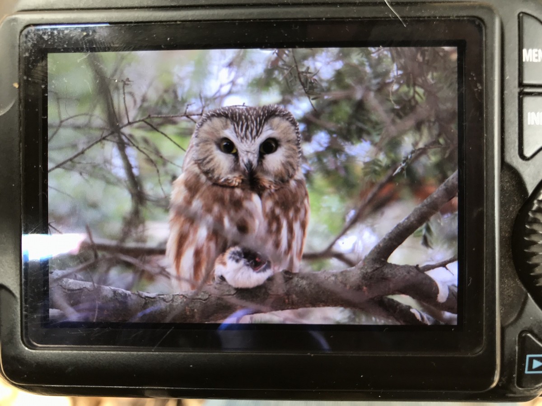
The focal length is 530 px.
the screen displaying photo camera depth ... 8.6 cm
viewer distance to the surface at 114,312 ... 8.4 cm
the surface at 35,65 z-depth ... 8.4 cm
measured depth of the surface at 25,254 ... 8.5 cm
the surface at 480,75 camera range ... 8.2 cm
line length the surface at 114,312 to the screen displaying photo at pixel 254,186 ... 3.0 cm
